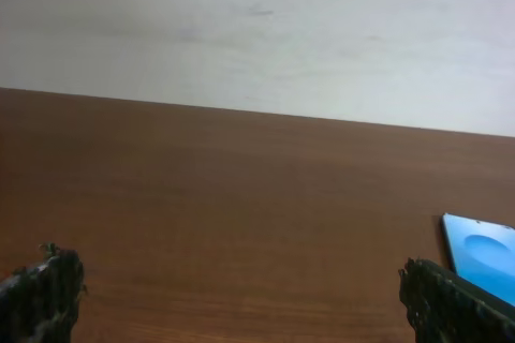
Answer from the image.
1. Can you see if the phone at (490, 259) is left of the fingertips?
No.
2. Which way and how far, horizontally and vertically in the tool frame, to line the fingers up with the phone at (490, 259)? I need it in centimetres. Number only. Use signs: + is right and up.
[23, -17]
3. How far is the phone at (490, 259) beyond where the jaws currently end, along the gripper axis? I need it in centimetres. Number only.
18
